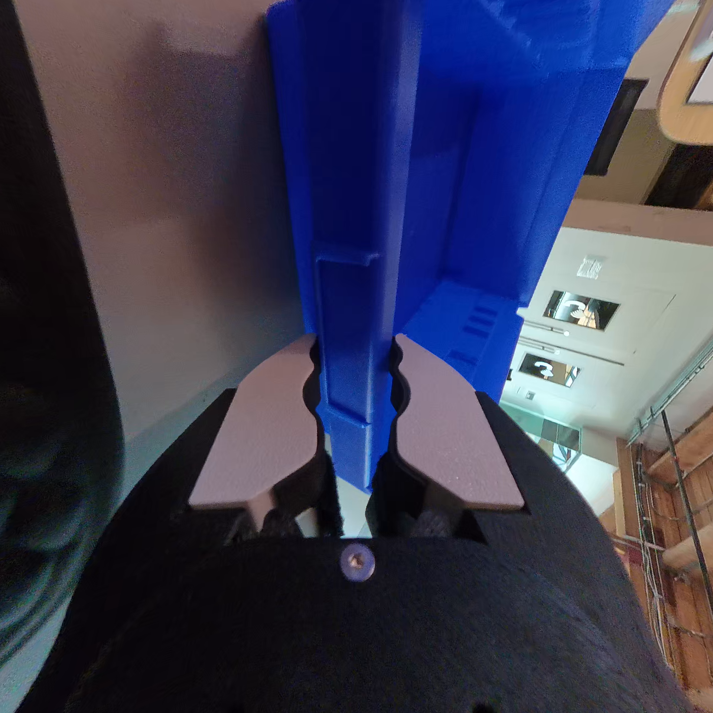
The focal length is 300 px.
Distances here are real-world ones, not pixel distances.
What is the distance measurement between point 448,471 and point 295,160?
0.10m

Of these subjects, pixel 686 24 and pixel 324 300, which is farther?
pixel 686 24

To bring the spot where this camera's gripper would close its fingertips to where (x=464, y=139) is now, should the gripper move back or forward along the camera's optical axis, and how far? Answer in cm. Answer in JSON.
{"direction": "forward", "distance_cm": 11.3}

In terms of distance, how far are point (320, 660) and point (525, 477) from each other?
0.05 meters

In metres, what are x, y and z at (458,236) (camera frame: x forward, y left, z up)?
(0.328, -0.112, 0.131)

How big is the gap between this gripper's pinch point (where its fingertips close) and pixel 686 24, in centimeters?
684.7

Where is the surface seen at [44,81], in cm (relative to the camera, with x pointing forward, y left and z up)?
(5.5, 5.7, 5.0)

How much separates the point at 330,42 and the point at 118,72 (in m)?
0.04

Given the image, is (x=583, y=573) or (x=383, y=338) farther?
(x=383, y=338)

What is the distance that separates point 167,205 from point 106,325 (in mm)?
35

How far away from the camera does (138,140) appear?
0.229ft

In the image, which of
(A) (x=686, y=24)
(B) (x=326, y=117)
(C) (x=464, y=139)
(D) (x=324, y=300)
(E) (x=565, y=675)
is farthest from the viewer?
(A) (x=686, y=24)

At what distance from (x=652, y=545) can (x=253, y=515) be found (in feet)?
17.56

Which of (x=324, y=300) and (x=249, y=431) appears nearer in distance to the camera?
(x=249, y=431)

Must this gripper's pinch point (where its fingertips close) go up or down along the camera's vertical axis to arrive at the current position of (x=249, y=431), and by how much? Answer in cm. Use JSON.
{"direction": "down", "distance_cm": 2.8}

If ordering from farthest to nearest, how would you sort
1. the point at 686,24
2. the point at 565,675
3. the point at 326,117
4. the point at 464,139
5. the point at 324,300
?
the point at 686,24 → the point at 464,139 → the point at 324,300 → the point at 326,117 → the point at 565,675

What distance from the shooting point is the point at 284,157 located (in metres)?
0.10

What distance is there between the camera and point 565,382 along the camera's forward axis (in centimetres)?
479.2

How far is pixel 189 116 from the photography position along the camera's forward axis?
0.253 feet

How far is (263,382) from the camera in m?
0.10

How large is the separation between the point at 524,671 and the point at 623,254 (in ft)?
16.40

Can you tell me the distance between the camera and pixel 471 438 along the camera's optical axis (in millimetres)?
78

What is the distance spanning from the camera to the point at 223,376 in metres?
0.12

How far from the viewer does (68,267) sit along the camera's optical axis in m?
0.06

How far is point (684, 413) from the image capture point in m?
4.05

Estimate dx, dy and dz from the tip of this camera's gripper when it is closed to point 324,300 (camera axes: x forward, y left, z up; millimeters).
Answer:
(-37, 10, 12)

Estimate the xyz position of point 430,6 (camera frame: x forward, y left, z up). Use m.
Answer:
(0.116, -0.029, 0.136)
